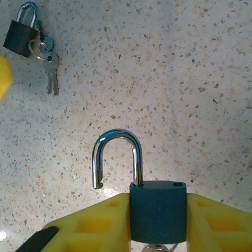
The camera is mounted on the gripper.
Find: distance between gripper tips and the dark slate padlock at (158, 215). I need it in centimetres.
I'd put it at 1.1 centimetres.
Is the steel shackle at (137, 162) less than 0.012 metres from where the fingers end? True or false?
False.
